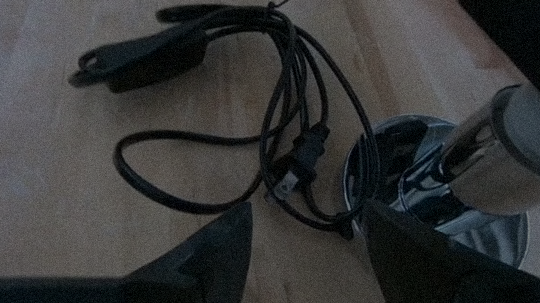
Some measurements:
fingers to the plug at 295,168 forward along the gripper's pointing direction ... 0.047m
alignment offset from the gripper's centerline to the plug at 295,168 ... 0.003m to the left and 0.002m up
